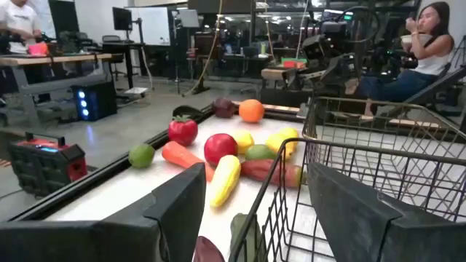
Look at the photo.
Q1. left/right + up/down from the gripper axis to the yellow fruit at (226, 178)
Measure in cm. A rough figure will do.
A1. The gripper should go 3 cm left and 15 cm down.

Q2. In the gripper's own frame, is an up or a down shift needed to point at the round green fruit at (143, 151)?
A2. Shift down.

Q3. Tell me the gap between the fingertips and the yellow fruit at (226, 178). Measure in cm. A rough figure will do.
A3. Looks like 28 cm.

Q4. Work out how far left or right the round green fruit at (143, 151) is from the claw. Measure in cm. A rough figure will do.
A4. That's 19 cm left.

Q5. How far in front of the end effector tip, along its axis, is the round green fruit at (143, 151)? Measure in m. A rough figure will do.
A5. 0.33 m forward.

